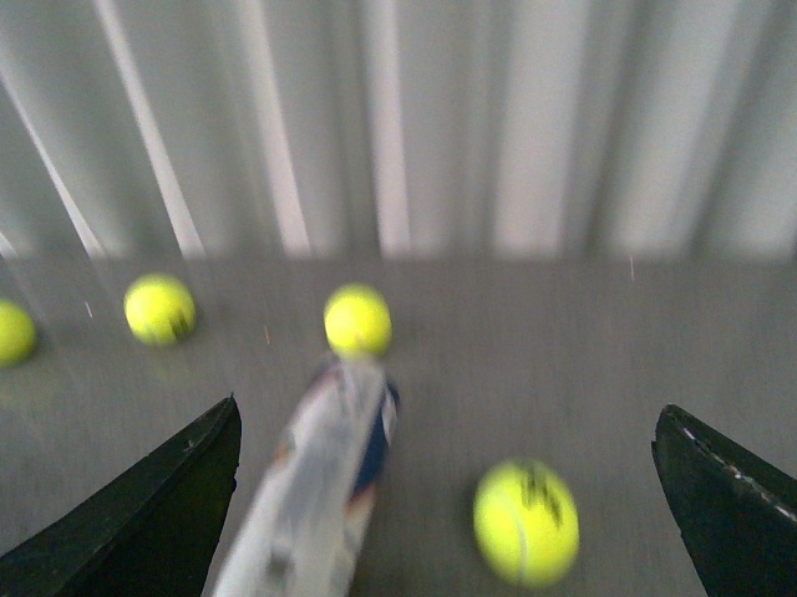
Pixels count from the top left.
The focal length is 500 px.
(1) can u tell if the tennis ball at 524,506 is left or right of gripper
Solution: right
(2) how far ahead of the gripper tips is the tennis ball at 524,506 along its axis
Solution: about 13.1 centimetres
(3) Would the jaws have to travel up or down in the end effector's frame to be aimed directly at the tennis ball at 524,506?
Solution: down
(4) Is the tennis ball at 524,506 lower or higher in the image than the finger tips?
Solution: lower
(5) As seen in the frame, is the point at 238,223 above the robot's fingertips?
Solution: yes
